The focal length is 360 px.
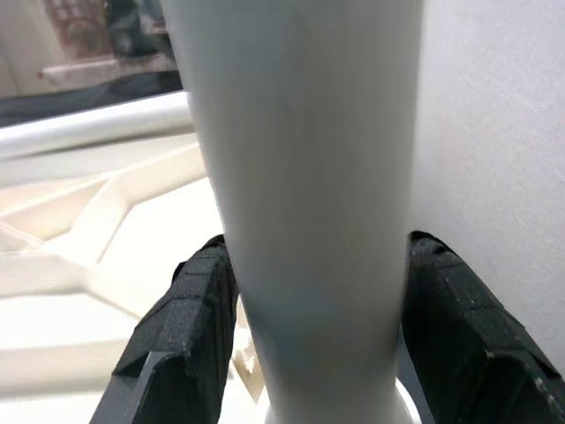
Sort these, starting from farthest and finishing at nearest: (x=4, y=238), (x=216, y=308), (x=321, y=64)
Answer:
(x=4, y=238) → (x=216, y=308) → (x=321, y=64)

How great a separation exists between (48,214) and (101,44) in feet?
3.06

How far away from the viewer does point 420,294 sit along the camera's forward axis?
0.07 meters

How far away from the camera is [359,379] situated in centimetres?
7.8

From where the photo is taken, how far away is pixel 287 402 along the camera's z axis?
0.09 metres

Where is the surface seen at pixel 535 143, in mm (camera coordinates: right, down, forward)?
(163, -43, 234)

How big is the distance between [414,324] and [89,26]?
122.2 centimetres

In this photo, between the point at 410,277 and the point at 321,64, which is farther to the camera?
the point at 410,277

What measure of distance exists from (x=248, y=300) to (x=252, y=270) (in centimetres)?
1.0

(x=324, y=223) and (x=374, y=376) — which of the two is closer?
(x=324, y=223)

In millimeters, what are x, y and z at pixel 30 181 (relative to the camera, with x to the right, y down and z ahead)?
(-248, -27, 348)

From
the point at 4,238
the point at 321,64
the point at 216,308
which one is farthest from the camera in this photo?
the point at 4,238

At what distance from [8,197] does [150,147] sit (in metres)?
0.14

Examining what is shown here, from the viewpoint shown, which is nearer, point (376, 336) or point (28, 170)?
point (376, 336)

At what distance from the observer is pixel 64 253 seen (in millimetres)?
252

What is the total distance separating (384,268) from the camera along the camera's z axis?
0.218ft

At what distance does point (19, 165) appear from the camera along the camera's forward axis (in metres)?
0.35

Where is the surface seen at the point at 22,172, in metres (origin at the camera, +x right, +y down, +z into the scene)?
(-0.256, -0.036, 0.349)

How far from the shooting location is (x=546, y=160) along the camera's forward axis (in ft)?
0.74

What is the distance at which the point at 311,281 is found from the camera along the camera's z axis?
63mm

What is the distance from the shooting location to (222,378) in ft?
0.25

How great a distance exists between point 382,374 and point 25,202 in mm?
354

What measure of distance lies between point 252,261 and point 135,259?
218 mm
